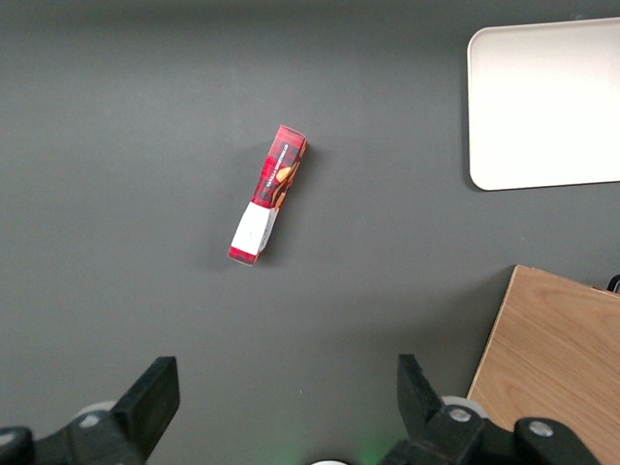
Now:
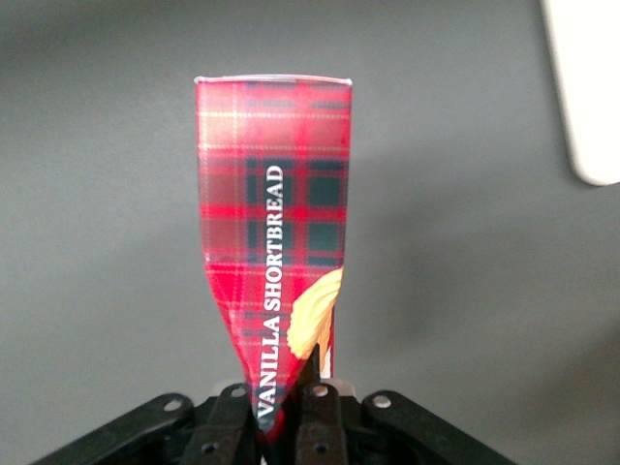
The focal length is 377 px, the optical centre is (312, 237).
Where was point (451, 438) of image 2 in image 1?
on the gripper
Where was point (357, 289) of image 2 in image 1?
[320, 219]
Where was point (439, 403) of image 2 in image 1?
[354, 312]
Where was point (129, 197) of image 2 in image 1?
[193, 122]
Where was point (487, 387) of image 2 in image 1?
[387, 308]
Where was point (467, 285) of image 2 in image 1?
[389, 235]
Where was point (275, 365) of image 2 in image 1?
moved
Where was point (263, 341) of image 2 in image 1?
moved
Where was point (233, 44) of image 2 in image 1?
[285, 49]
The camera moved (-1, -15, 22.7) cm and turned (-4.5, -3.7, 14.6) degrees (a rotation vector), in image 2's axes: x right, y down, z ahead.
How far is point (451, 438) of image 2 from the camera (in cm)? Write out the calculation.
Same point in image 1: it moves with the camera, so can't triangulate
Depth ≈ 9.2 cm
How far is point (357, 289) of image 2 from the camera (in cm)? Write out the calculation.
Same point in image 1: (320, 219)
Lens distortion: small
Corrected for the turn = (320, 219) rotated by (4.5, 3.7, -14.6) degrees = (336, 185)
Disparity in y = 185 - 289 = -104 px
Pixels from centre = 185 - 237 = -52 px
Depth = (focal length · move down - pixels from centre · move ahead) / disparity = (377 · (-15) - (-52) · 22.7) / (-104) = (-5655 - (-1180.4)) / (-104) = -4474.6 / (-104) = 43.0 cm
